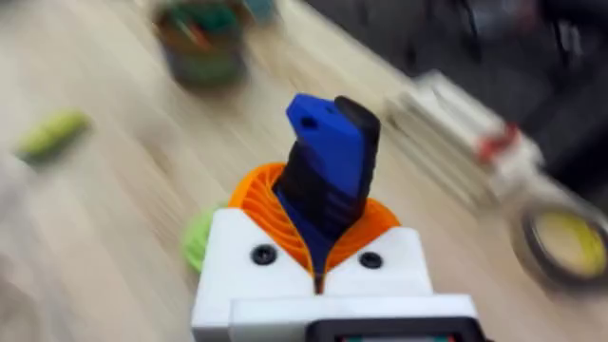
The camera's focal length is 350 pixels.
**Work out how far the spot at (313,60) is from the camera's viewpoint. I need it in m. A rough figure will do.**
About 0.60m from the camera.

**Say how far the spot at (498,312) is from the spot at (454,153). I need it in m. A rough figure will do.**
~0.19m

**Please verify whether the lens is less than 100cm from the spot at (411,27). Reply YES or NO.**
NO.

